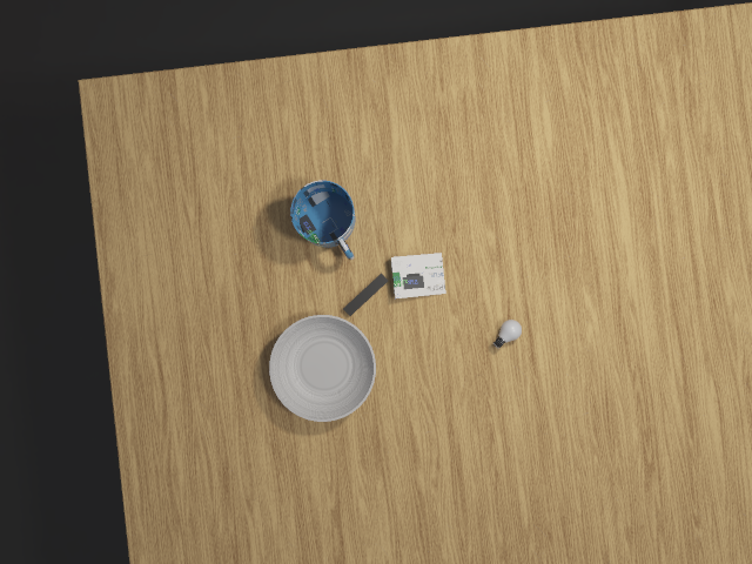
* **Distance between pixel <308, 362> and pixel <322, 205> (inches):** 8.7 inches
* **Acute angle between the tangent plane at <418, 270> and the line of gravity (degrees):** 73 deg
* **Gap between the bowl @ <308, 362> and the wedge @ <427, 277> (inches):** 2.6 inches
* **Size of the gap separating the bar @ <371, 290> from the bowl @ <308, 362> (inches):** 0.8 inches
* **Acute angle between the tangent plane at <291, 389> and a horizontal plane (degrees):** 46 deg
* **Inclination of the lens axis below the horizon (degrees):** 89 deg
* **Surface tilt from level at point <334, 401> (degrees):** 41 deg
